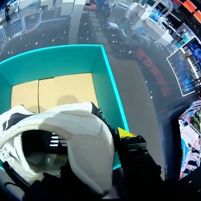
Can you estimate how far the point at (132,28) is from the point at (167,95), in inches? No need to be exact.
28
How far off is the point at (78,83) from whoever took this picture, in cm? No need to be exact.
31
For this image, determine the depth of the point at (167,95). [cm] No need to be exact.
46
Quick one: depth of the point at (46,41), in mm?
323
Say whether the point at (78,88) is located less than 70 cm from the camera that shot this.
Yes
